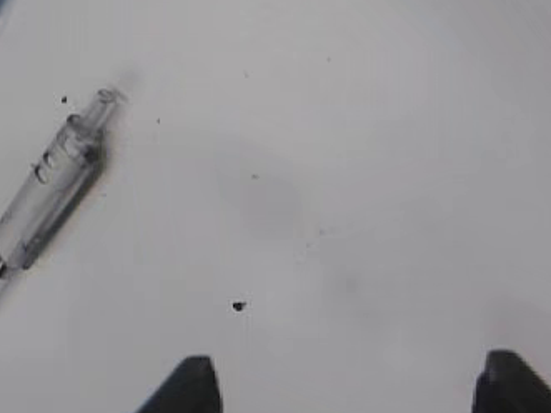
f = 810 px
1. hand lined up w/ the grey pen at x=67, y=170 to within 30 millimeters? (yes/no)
No.
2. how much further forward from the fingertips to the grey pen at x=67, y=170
11.6 centimeters.
